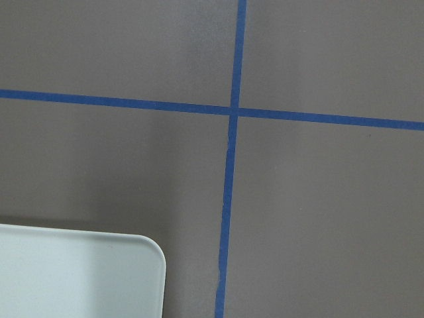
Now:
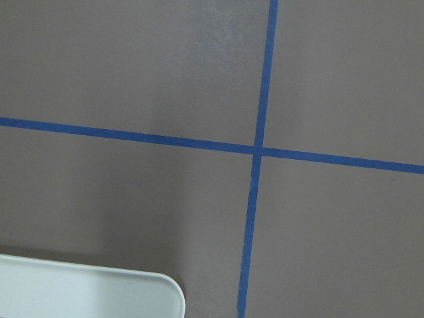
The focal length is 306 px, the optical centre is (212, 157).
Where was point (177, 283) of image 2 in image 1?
[157, 244]
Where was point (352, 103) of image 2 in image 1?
[326, 60]
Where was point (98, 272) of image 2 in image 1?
[80, 236]
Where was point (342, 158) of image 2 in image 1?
[318, 116]
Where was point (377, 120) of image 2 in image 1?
[351, 77]
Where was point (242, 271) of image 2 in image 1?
[223, 230]
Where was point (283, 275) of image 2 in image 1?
[263, 233]
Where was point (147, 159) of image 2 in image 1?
[124, 124]
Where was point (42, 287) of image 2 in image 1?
[24, 253]
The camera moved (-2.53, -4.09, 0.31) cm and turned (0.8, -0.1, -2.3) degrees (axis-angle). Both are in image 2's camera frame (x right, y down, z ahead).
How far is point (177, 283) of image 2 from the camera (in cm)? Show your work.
In image 1: (157, 244)
Lens distortion: small
With the camera's turn undone = (157, 244) rotated by (-0.8, 0.1, 2.3) degrees = (154, 246)
Disparity in y = 246 − 283 = -37 px
Pixels from centre = 246 − 157 = 89 px
Depth = (focal length × move down − pixels from centre × move ahead) / disparity = (306 × (-4.09) − 89 × 0.31) / (-37) = (-1251.54 − 27.59) / (-37) = -1279.13 / (-37) = 34.6 cm
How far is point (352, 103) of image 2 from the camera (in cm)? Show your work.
In image 1: (326, 60)
Lens distortion: small
With the camera's turn undone = (326, 60) rotated by (-0.8, 0.1, 2.3) degrees = (330, 69)
Disparity in y = 69 − 103 = -34 px
Pixels from centre = 69 − 157 = -88 px
Depth = (focal length × move down − pixels from centre × move ahead) / disparity = (306 × (-4.09) − (-88) × 0.31) / (-34) = (-1251.54 − (-27.28)) / (-34) = -1224.26 / (-34) = 36.0 cm
